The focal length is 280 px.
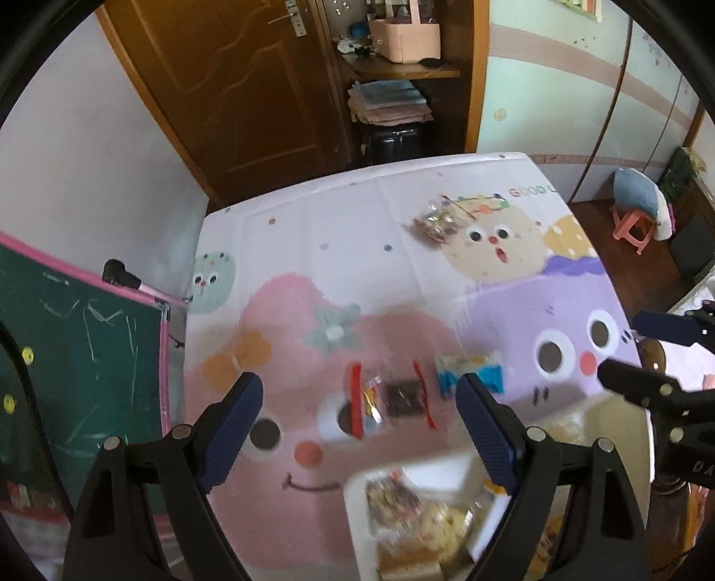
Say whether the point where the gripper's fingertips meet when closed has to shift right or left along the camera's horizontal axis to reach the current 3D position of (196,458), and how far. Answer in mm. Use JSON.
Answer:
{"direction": "left", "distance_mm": 47}

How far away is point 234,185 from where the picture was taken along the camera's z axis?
4.567 feet

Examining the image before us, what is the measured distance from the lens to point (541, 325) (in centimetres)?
28.8

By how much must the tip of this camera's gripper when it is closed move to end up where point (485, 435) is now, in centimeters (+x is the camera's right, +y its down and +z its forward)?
(4.6, 1.2, -4.9)

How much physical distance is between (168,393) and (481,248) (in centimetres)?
66.0

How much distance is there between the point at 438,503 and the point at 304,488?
0.147 metres

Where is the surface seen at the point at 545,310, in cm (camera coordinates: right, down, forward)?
(24.5, 1.0, 29.5)

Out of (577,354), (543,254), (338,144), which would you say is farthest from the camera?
(338,144)

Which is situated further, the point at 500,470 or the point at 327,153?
the point at 327,153

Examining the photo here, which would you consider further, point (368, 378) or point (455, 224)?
point (455, 224)

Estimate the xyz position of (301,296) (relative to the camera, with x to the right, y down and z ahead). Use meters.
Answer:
(-0.071, -0.008, 0.356)

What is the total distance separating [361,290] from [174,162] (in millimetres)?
1369

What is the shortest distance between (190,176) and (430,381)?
1.570 m

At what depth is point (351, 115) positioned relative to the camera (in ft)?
3.723

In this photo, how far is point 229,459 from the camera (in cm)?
7.6

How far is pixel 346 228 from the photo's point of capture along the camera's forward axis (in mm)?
392

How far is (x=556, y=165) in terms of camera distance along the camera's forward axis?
878 millimetres

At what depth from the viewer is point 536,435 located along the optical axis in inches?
2.60

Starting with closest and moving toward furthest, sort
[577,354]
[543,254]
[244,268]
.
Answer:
[577,354] → [543,254] → [244,268]

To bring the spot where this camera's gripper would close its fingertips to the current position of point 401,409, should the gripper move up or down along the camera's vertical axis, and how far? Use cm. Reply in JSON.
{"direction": "down", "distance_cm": 7.5}

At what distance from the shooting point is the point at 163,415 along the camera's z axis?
444 millimetres

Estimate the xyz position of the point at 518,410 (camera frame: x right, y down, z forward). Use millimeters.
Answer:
(183, 120, 254)

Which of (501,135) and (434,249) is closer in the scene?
(434,249)

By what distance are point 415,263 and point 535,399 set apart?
22.9 cm

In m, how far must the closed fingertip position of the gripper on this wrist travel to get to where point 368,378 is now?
0.175

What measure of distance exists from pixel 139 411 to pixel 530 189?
851 millimetres

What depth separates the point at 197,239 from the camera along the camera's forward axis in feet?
4.128
